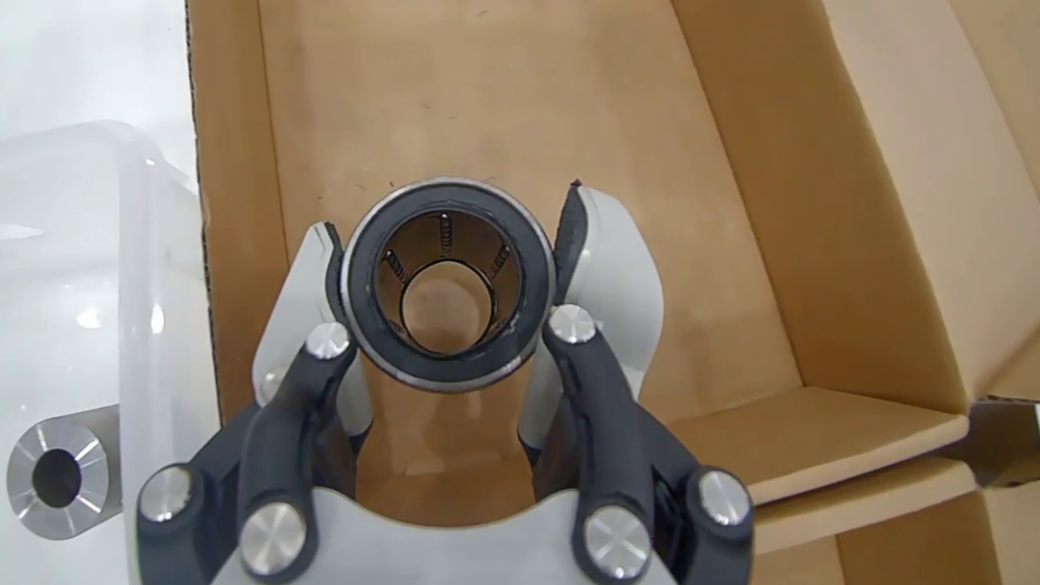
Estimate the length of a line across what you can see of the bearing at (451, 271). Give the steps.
Actual span ≈ 5.0 cm
Edges: (408, 386), (484, 185)
Span in the image = √((484 − 408)² + (386 − 185)²) = 215 px
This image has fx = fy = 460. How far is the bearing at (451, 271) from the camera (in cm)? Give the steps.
Distance = focal length × actual span ÷ span in the image = 460 × 5.0 ÷ 215 = 10.7 cm
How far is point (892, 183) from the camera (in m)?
0.132
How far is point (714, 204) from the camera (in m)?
0.196
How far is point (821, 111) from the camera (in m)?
0.151
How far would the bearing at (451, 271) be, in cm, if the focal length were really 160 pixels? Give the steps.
Distance = focal length × actual span ÷ span in the image = 160 × 5.0 ÷ 215 = 3.7 cm
